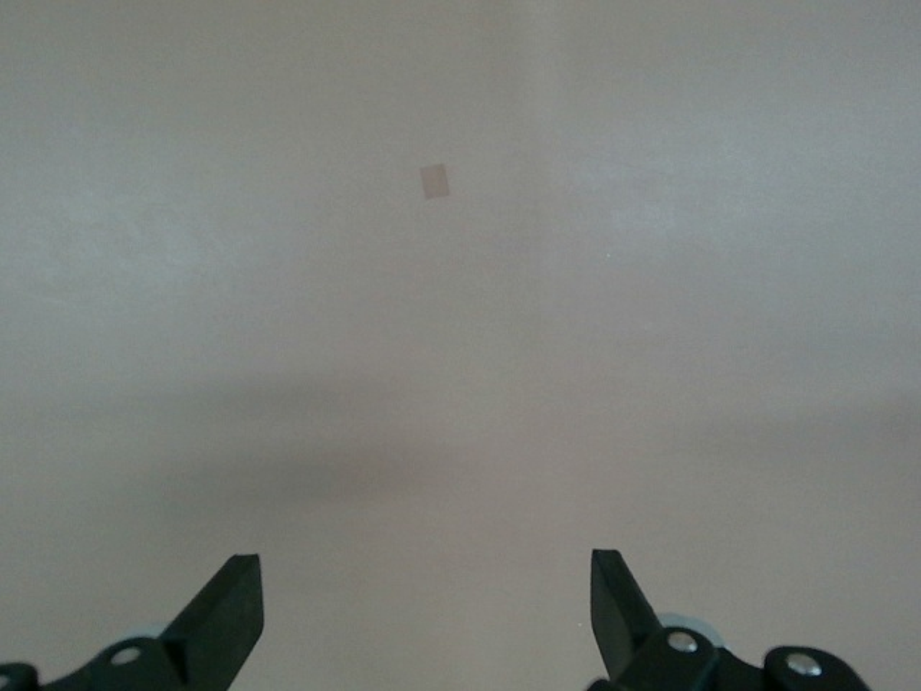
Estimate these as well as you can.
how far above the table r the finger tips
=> 15.0 inches
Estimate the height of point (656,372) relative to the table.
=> 0.0 inches
